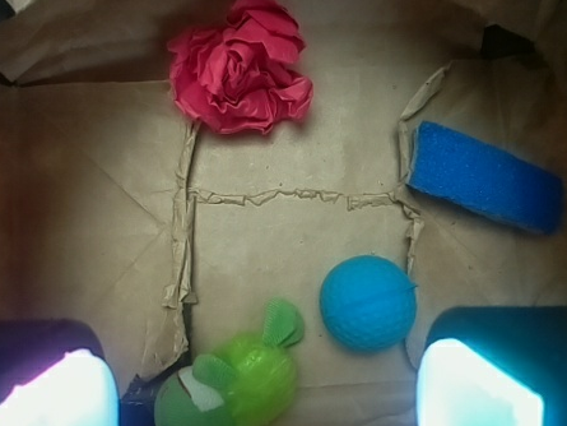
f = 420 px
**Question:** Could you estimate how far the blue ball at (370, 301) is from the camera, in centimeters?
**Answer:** It's about 16.9 centimeters away.

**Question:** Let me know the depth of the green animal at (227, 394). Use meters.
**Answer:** 0.161 meters from the camera.

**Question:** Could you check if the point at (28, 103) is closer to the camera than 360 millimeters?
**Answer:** yes

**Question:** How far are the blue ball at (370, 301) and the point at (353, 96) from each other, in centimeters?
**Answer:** 10.1 centimeters

